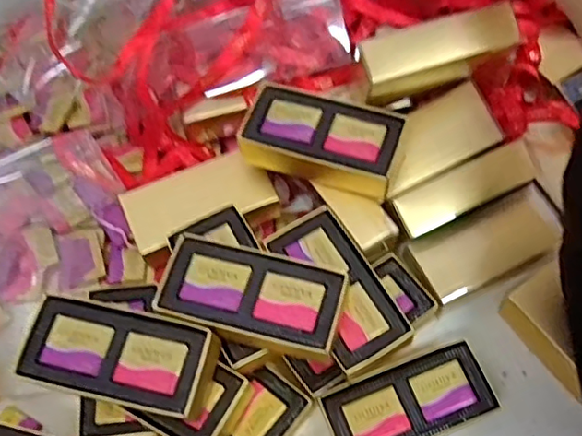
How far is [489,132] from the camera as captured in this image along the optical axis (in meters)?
0.45

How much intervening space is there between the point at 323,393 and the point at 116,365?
0.14 m

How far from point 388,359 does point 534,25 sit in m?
0.32

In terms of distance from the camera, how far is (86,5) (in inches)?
20.90

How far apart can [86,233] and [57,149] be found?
7.6cm

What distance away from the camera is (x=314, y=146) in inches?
16.74

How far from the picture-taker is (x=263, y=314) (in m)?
0.36

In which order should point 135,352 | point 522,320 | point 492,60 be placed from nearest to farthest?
point 135,352, point 522,320, point 492,60

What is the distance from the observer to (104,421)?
0.40 metres

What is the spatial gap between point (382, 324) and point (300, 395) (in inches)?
3.02

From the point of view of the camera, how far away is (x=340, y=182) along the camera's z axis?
0.44 meters

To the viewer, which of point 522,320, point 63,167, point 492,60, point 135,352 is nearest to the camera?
point 135,352

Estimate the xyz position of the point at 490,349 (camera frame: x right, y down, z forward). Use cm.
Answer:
(15.1, 10.0, 42.5)

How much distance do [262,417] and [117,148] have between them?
282 millimetres

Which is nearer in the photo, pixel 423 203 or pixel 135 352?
pixel 135 352

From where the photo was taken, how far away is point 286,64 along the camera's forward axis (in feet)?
1.64

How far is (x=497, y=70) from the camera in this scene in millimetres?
465

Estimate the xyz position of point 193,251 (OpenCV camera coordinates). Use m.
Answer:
(-0.063, 0.022, 0.385)

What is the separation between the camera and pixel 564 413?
0.39 meters

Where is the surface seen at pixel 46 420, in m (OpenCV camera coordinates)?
(-0.182, 0.152, 0.433)

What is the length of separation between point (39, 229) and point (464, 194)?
13.68 inches

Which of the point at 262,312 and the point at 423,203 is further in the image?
the point at 423,203
